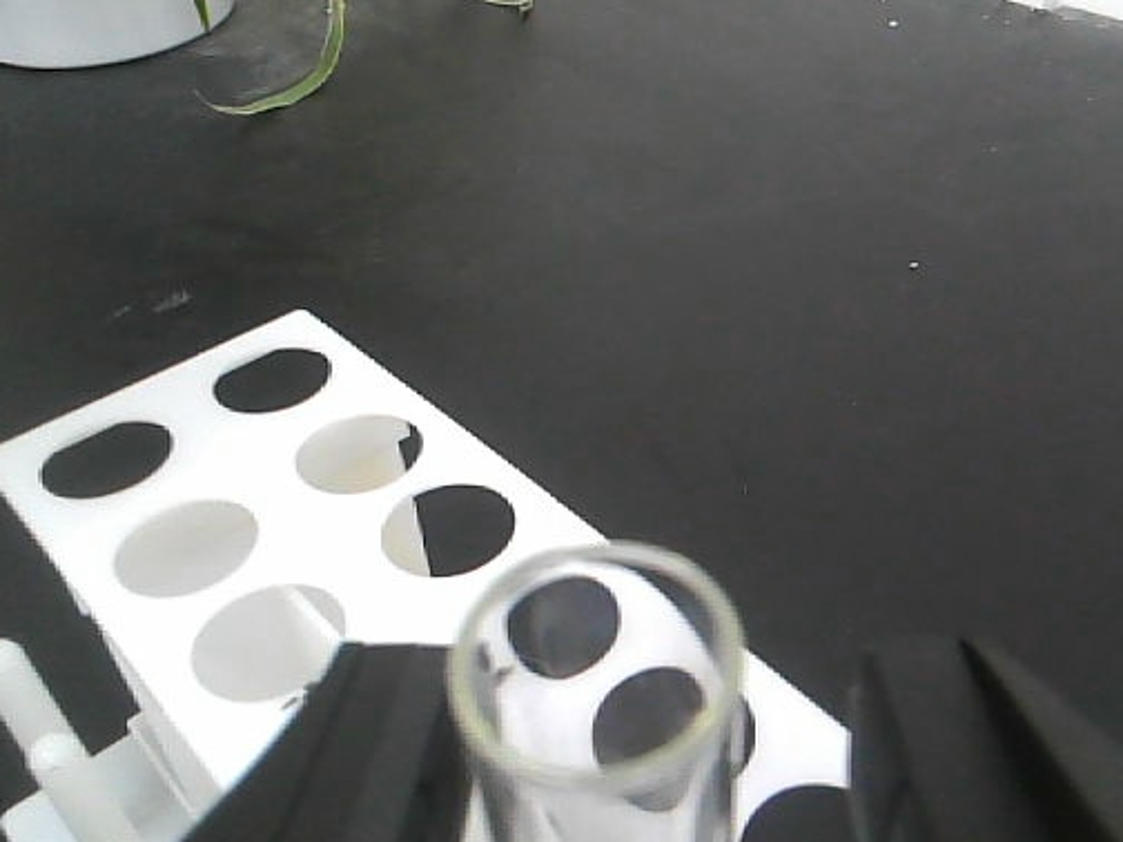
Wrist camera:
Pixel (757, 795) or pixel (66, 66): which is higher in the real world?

Pixel (757, 795)

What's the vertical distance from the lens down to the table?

Approximately 9.4 inches

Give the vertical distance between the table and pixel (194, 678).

Approximately 3.7 inches

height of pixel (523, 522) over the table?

Approximately 3.7 inches

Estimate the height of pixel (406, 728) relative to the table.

Approximately 6.2 inches

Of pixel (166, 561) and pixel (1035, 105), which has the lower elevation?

Pixel (1035, 105)

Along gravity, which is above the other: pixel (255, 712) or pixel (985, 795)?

Pixel (985, 795)

